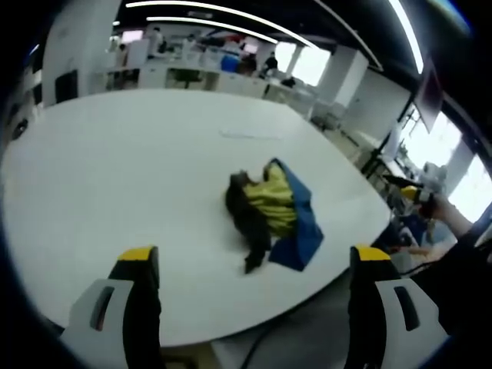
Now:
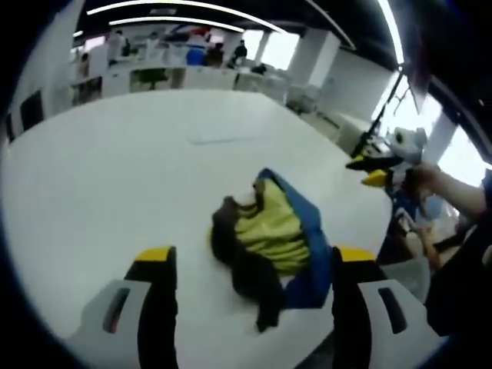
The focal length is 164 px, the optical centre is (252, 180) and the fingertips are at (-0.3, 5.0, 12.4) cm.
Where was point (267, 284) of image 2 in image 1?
[260, 231]
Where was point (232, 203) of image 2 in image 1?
[245, 177]
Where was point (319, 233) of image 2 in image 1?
[309, 210]
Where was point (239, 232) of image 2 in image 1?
[246, 193]
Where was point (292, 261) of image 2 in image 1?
[282, 222]
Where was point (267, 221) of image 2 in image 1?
[268, 188]
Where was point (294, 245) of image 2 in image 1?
[285, 209]
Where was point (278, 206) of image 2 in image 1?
[277, 179]
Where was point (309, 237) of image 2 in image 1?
[298, 207]
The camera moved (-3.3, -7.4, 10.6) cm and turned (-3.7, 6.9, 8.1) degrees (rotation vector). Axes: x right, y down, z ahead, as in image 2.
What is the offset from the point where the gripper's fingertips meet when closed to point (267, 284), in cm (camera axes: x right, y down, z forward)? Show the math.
Same point in image 1: (260, 231)
Lens distortion: too large to triangulate
Depth ~ 19.6 cm
Right of the camera ~ 2.1 cm
Down from the camera ~ 14.7 cm
Offset = (right, down, depth) - fingertips = (2.1, 14.7, 19.6) - (-0.3, 5.0, 12.4) = (2.4, 9.7, 7.2) cm
Between the fingers? no
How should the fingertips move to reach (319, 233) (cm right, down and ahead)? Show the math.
Same point in image 1: (309, 210)
Lens distortion: too large to triangulate
Depth ~ 28.4 cm
Right of the camera ~ 12.8 cm
Down from the camera ~ 10.2 cm
Offset = (right, down, depth) - fingertips = (12.8, 10.2, 28.4) - (-0.3, 5.0, 12.4) = (13.1, 5.2, 16.0) cm
Between the fingers? no
